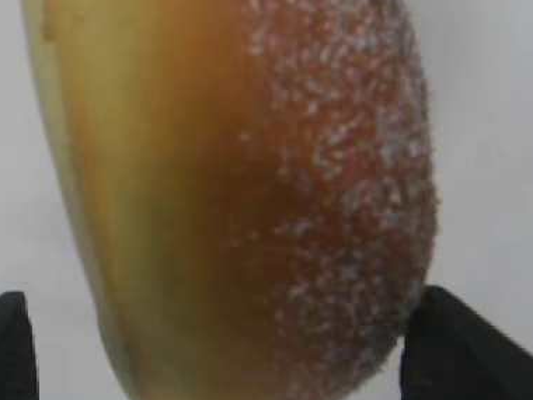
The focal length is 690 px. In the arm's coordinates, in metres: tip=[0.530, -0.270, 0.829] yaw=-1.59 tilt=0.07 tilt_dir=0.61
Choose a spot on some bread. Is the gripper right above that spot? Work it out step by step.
Bread: at (229, 77)
Spot straight below the gripper: (215, 309)
Gap right in the picture ≈ 0.002 m
Gap up in the picture ≈ 0.046 m
Picture right, in the arm's axes = (cos(yaw), sin(yaw)) = (cos(-1.59), sin(-1.59)) = (-0.019, -1.000)
Picture up, in the arm's axes = (-sin(yaw), cos(yaw)) = (1.000, -0.019)
Move = gap right × picture right + gap up × picture up = 0.002 × (-0.019, -1.000) + 0.046 × (1.000, -0.019) = (0.046, -0.003) m
Target = tip + move = (0.530, -0.270) + (0.046, -0.003) = (0.576, -0.273) m
Length of the move = √(0.046² + (-0.003)²) = 0.046 m
Lined up (within 0.02 m)? 0.046 ≥ 0.02, so no
